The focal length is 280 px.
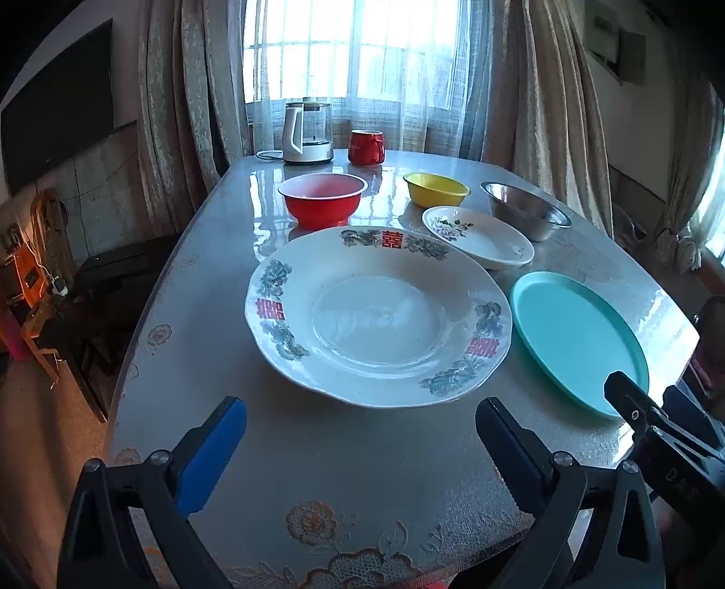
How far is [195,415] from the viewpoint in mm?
145

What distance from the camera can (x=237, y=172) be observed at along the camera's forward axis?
0.564 metres

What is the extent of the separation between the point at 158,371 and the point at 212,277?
0.392 feet

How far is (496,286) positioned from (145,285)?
1155 mm

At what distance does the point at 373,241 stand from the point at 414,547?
0.792 feet

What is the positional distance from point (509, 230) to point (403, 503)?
36.0 cm

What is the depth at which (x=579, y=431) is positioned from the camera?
0.484 feet

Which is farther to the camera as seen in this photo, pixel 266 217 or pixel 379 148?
pixel 379 148

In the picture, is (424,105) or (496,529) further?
(424,105)

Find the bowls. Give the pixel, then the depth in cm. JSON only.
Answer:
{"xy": [323, 200], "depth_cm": 28.9}

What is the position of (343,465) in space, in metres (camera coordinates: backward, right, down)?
(-0.135, -0.009, 0.081)

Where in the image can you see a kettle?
[308,132]

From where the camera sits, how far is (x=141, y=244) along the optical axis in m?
0.983

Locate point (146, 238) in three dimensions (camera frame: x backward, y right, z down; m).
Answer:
(-1.015, -1.032, -0.374)

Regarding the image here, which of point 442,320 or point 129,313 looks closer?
point 442,320

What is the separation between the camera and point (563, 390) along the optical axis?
16.6 centimetres

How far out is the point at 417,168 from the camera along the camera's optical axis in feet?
2.065

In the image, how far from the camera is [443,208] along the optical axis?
35.5 cm

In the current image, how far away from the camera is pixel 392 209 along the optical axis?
1.319ft
